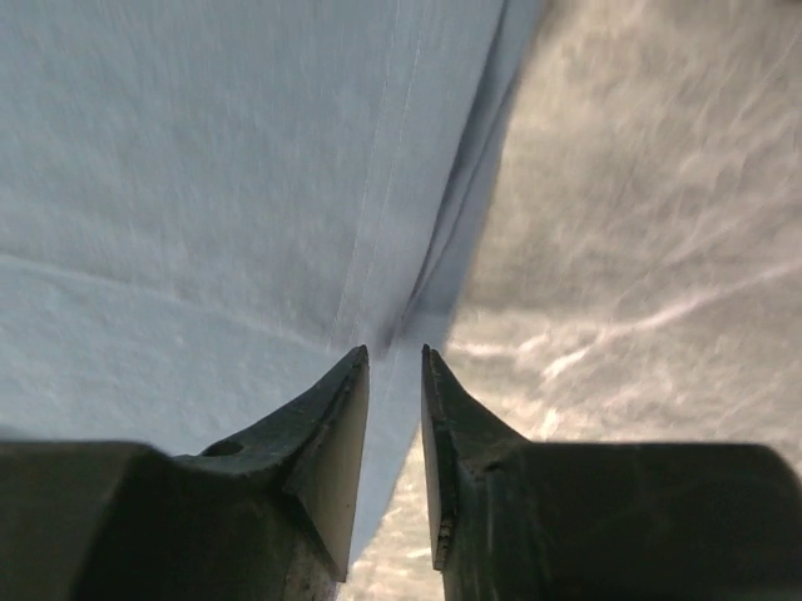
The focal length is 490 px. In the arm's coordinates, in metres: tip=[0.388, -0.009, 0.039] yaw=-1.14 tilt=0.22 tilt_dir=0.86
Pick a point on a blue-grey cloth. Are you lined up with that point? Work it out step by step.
Blue-grey cloth: pixel (246, 184)
Going straight down, the gripper lands at: (403, 305)
Offset right in the image: about -0.046 m
Offset up in the image: about 0.044 m
Image right, in the arm's axes = (cos(yaw), sin(yaw)) = (cos(-1.14), sin(-1.14)) = (0.418, -0.909)
Image up, in the arm's axes = (-sin(yaw), cos(yaw)) = (0.909, 0.418)
Move = offset right * image right + offset up * image up = -0.046 * (0.418, -0.909) + 0.044 * (0.909, 0.418) = (0.021, 0.060) m
Target = tip + move = (0.388, -0.009) + (0.021, 0.060) = (0.409, 0.051) m
Distance to move = sqrt(0.021^2 + 0.060^2) = 0.064 m
Lined up (within 0.02 m)? 0.064 >= 0.02, so no
